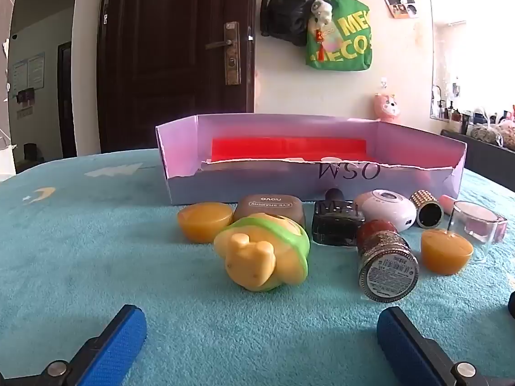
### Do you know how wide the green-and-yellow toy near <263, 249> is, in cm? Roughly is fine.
4 centimetres

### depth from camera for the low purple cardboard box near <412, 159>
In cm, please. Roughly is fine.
35 centimetres

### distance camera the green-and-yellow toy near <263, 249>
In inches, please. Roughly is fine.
5 inches

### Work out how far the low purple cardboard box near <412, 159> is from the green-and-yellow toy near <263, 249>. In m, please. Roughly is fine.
0.33 metres

